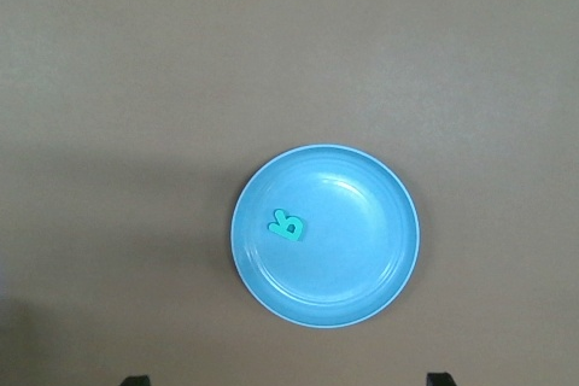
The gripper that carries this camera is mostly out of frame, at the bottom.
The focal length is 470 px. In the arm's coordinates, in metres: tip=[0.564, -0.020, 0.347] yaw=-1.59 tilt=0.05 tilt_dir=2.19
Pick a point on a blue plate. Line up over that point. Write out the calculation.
Blue plate: pixel (325, 235)
Spot straight below the gripper: (320, 219)
Offset right in the picture: about 0.005 m
Offset up in the picture: about -0.018 m
Picture right, in the arm's axes = (cos(yaw), sin(yaw)) = (cos(-1.59), sin(-1.59)) = (-0.019, -1.000)
Picture up, in the arm's axes = (-sin(yaw), cos(yaw)) = (1.000, -0.019)
Move = offset right * picture right + offset up * picture up = 0.005 * (-0.019, -1.000) + (-0.018) * (1.000, -0.019) = (-0.018, -0.005) m
Goal = tip + move = (0.564, -0.020) + (-0.018, -0.005) = (0.546, -0.025) m
Length of the move = sqrt((-0.018)^2 + (-0.005)^2) = 0.019 m
Lined up before moving (within 0.02 m)? 0.019 < 0.02, so yes
